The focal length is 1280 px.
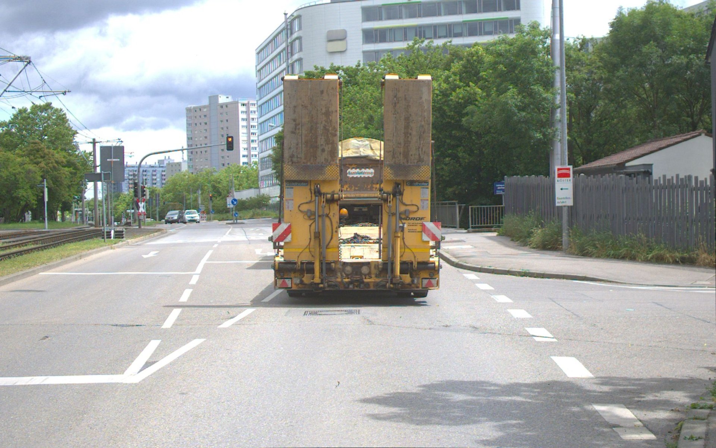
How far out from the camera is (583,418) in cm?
931

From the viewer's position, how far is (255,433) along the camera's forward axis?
8.48 m

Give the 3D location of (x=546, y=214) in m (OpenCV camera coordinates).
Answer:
(5.35, -0.15, 35.82)

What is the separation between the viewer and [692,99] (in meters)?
52.9

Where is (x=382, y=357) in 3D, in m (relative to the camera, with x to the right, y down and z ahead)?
(0.26, 1.36, 12.65)

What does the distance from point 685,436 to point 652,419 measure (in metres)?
0.95

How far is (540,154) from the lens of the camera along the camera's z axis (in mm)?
53345

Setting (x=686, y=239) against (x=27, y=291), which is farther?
(x=686, y=239)

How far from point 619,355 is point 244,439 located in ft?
19.7

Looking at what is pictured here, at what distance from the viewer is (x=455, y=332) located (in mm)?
15536

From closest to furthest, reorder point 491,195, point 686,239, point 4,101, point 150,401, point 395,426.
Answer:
point 395,426 < point 150,401 < point 686,239 < point 4,101 < point 491,195

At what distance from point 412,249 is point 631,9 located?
125 ft

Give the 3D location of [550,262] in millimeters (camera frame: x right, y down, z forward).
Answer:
(4432, 976, 29121)

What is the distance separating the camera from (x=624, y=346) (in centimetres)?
1404

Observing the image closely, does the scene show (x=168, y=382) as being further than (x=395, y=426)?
Yes

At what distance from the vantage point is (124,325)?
1605 cm

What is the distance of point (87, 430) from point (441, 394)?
306cm

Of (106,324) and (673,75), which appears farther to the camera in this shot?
(673,75)

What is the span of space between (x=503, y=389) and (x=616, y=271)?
17.0 meters

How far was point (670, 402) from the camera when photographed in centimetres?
1007

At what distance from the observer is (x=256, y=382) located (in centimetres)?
1088

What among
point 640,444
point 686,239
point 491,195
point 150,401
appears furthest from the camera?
point 491,195

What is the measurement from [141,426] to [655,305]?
1308 cm
